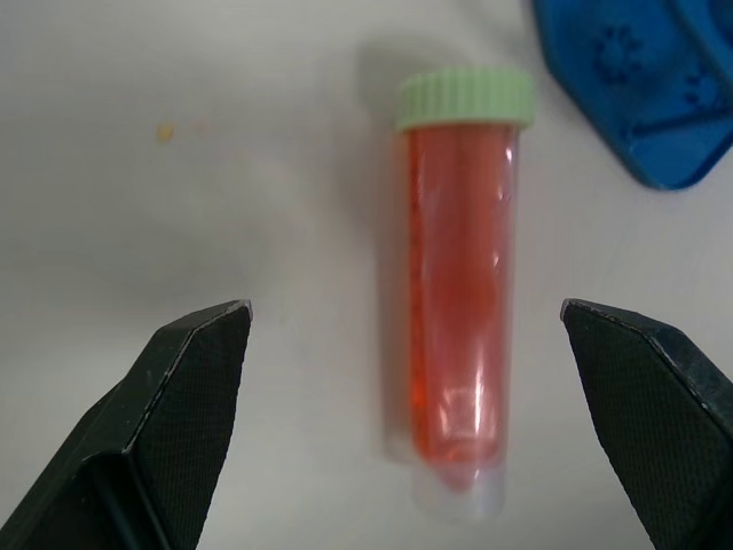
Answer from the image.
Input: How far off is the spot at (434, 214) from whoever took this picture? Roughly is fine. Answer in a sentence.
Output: The image puts the spot at (434, 214) at a depth of 12 cm.
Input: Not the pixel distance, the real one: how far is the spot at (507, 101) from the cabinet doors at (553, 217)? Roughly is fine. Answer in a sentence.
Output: I can't see the cabinet doors here.
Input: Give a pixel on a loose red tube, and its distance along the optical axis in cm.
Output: (458, 345), 13 cm
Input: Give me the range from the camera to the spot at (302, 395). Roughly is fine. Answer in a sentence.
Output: From the lens, the spot at (302, 395) is about 14 cm away.
